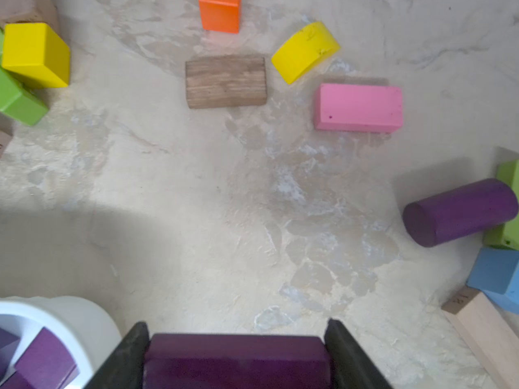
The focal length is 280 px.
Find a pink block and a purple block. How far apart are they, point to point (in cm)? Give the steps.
Pink block: pixel (351, 107), depth ≈ 20.1 cm
Purple block: pixel (220, 383), depth ≈ 7.5 cm
Gap in the image plane ≈ 13.7 cm
Depth gap = 20.1 − 7.5 = 12.6 cm
Distance = √(gap in the image plane² + depth gap²) = √(13.7² + 12.6²) = 18.6 cm
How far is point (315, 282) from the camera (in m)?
0.20
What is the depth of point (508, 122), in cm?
21.7
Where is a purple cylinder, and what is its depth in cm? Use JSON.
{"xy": [468, 210], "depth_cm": 17.8}
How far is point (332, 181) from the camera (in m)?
0.21
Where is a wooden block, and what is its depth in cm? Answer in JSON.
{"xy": [511, 366], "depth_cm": 17.8}
